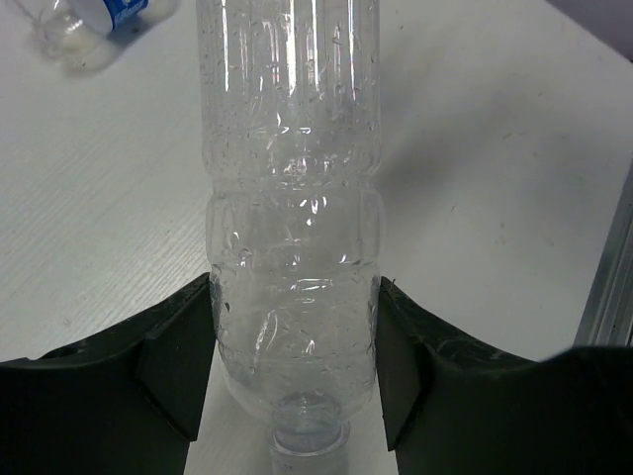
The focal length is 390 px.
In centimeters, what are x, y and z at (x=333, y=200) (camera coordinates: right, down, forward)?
(0.9, -1.5, 14.7)

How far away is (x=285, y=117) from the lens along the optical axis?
14.3cm

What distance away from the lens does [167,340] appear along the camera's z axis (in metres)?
0.091

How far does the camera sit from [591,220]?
395 millimetres

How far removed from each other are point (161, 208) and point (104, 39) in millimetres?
163

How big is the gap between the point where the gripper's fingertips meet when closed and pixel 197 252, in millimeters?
163

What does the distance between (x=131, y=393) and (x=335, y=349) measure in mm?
84

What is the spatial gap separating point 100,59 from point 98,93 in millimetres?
33

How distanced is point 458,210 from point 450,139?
76 mm

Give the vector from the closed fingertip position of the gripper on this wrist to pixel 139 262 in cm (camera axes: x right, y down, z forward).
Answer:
(-11.7, -0.1, 13.1)

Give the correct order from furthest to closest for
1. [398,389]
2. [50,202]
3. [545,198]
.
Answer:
[545,198]
[50,202]
[398,389]

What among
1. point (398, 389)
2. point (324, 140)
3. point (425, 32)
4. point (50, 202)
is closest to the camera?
point (398, 389)

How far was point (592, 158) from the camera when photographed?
16.62 inches

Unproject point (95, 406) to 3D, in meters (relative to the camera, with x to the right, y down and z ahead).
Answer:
(-0.034, 0.027, 0.062)

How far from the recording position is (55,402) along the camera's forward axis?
0.053 m

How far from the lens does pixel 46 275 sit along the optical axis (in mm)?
264

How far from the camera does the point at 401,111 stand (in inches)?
14.93

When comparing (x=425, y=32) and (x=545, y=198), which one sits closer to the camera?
(x=545, y=198)

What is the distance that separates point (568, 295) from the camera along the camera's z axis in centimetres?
36.0

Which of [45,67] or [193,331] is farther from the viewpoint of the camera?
[45,67]

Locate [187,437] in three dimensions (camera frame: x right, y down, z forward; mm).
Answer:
(-33, 54, 105)

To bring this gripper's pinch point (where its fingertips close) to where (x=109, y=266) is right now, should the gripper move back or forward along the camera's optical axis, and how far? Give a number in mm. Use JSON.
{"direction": "forward", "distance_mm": 126}

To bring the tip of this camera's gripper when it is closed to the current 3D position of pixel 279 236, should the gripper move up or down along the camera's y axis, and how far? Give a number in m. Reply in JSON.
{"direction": "up", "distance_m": 0.019}

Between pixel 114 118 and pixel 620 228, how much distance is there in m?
0.498

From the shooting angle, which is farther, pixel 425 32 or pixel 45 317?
pixel 425 32

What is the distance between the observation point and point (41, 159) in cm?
28.6

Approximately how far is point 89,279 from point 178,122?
5.63 inches
